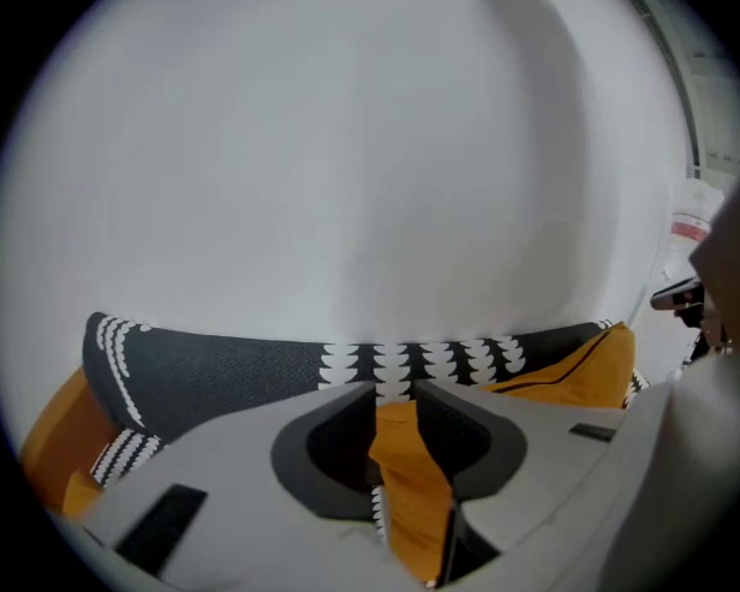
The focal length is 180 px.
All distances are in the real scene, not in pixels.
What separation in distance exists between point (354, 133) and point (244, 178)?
11.8 centimetres

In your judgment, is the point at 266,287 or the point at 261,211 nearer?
the point at 261,211

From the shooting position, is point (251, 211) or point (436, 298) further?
point (436, 298)

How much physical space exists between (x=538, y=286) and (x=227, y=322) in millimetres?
470

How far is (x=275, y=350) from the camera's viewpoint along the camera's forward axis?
213mm

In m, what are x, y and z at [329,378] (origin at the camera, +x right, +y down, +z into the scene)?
(-0.048, 0.098, 0.202)

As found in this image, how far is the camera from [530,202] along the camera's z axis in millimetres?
165

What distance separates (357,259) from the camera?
192 millimetres

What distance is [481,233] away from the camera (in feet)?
0.603

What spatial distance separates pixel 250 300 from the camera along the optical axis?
0.204 m

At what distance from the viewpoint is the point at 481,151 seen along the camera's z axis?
5.57 inches

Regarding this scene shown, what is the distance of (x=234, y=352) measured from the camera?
0.206 meters

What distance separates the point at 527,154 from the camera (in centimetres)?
13.7

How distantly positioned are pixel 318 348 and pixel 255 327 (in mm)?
92

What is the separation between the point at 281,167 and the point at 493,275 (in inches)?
10.87

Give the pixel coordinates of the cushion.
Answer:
[411, 496]

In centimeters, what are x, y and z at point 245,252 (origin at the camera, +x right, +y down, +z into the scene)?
(-13.9, -4.8, 17.9)

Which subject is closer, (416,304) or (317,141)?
(317,141)
